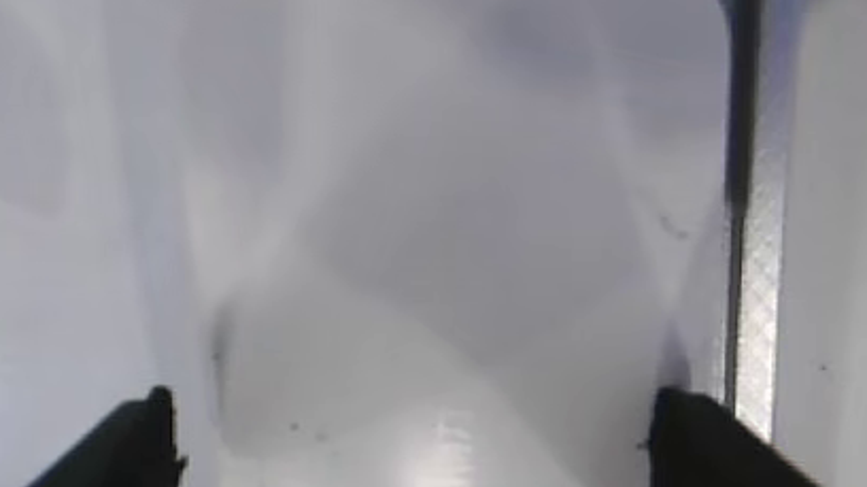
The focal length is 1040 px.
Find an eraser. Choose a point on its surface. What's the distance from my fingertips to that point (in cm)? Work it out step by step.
Where the fingertips would meet: at (409, 464), depth: about 12.1 cm
Eraser: at (457, 309), depth: about 12.4 cm
Forward = object depth - fingertip depth = 12.4 - 12.1 = 0.3 cm
Right of the fingertips: about 0.6 cm
Down from the fingertips: about -1.8 cm
Total distance = sqrt(forward^2 + right^2 + down^2) = sqrt(0.3^2 + 0.6^2 + (-1.8)^2) = 1.9 cm
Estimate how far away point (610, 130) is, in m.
0.117
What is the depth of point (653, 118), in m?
0.116
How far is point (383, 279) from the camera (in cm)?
12.4
